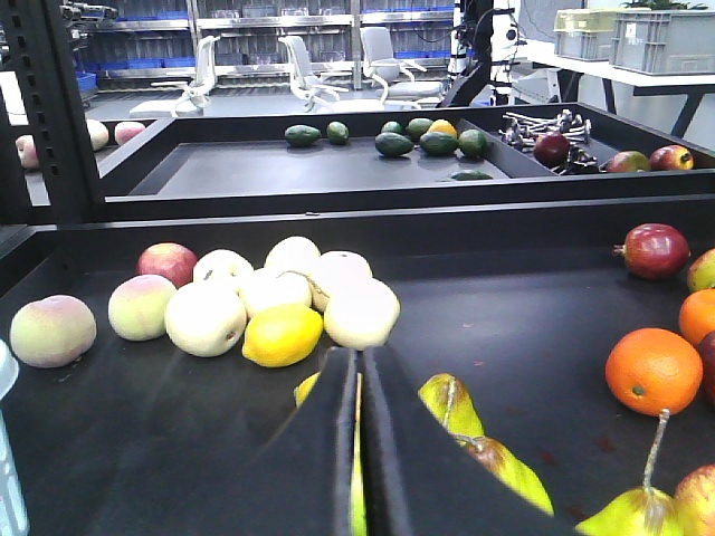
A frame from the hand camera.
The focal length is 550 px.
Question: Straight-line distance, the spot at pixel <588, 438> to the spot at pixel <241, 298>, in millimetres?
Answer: Approximately 385 mm.

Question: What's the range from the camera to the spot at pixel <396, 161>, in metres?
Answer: Depth: 1.354 m.

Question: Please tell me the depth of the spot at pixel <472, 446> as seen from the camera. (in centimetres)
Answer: It's 36.3 cm away.

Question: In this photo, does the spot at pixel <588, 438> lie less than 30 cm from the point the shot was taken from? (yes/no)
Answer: No

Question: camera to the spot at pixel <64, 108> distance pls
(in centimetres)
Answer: Maybe 79.0 cm.

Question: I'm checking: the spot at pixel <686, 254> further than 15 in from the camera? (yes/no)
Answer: Yes

